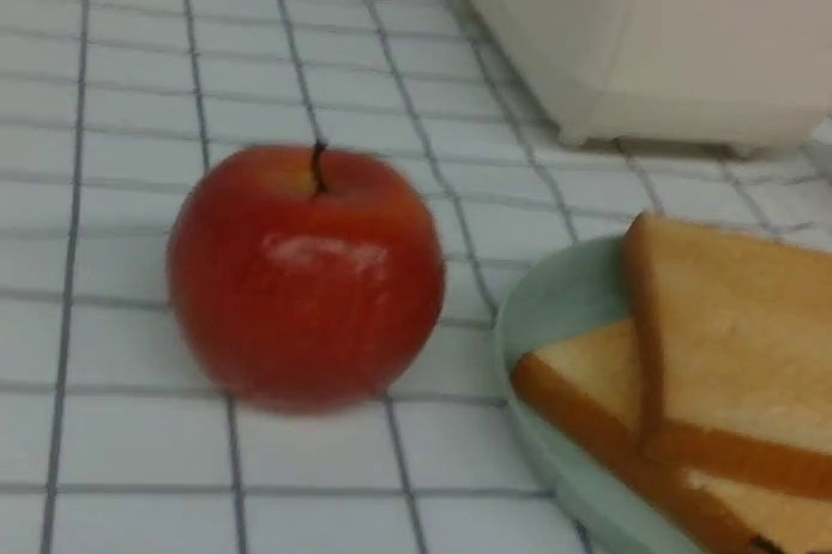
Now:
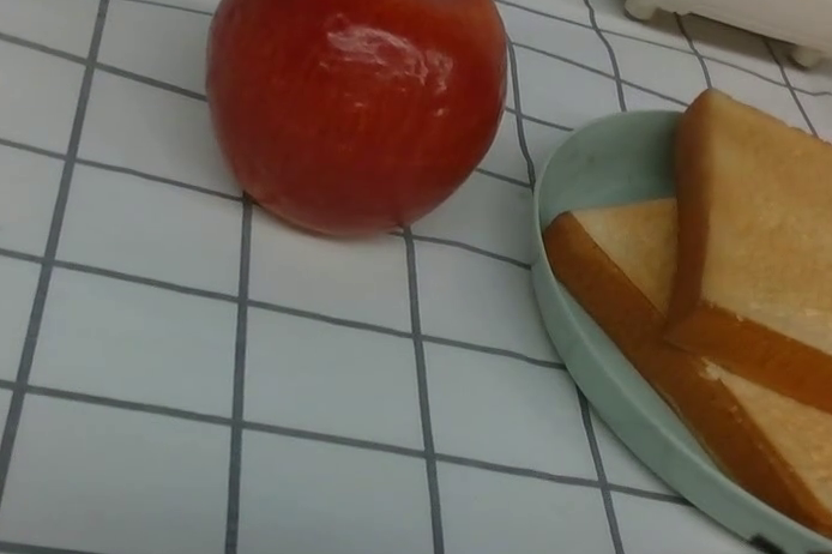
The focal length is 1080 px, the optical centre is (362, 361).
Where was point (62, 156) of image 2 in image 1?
[52, 391]
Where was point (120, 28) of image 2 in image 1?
[90, 260]
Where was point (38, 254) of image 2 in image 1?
[41, 484]
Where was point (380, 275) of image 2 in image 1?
[365, 439]
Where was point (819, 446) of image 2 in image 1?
[813, 534]
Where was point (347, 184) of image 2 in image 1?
[314, 367]
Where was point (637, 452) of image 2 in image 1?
out of view
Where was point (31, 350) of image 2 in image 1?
out of view
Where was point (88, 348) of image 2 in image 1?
out of view
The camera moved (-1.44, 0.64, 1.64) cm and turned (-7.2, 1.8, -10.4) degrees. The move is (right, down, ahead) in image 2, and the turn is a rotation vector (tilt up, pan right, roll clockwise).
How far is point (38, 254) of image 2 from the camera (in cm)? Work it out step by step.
In image 1: (41, 484)
Lens distortion: small
Without the rotation = (41, 484) rotated by (7.2, -1.8, 10.4) degrees = (0, 286)
Parallax in x = 0 - 38 = -38 px
Pixels from centre = 0 - 362 = -362 px
Depth = (focal length × move right - pixels from centre × move ahead) / parallax = (1080 × (-1.44) - (-362) × 1.64) / (-38) = (-1555.2 - (-593.68)) / (-38) = -961.52 / (-38) = 25.3 cm
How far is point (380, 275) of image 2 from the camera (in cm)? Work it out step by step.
In image 1: (365, 439)
Lens distortion: small
Without the rotation = (365, 439) rotated by (7.2, -1.8, 10.4) degrees = (329, 300)
Parallax in x = 329 - 380 = -51 px
Pixels from centre = 329 - 362 = -33 px
Depth = (focal length × move right - pixels from centre × move ahead) / parallax = (1080 × (-1.44) - (-33) × 1.64) / (-51) = (-1555.2 - (-54.12)) / (-51) = -1501.08 / (-51) = 29.4 cm
